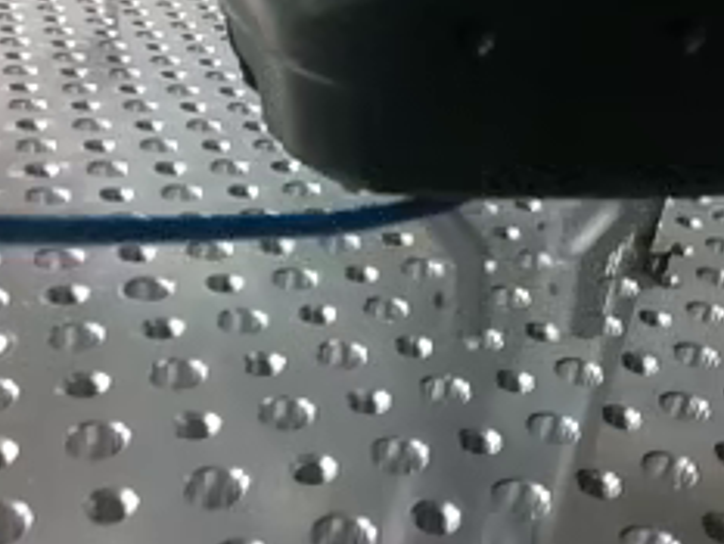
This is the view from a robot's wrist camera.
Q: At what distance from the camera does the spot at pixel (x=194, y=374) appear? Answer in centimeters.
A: 16.2 cm.
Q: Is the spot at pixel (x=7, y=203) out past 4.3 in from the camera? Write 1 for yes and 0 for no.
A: 1
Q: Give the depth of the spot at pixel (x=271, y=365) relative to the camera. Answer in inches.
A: 6.6 in.
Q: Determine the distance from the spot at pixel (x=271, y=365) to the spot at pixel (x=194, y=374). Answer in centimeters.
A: 1.4 cm.
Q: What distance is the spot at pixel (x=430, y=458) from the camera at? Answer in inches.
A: 5.8 in.
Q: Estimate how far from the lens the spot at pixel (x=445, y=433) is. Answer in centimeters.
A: 15.2 cm.
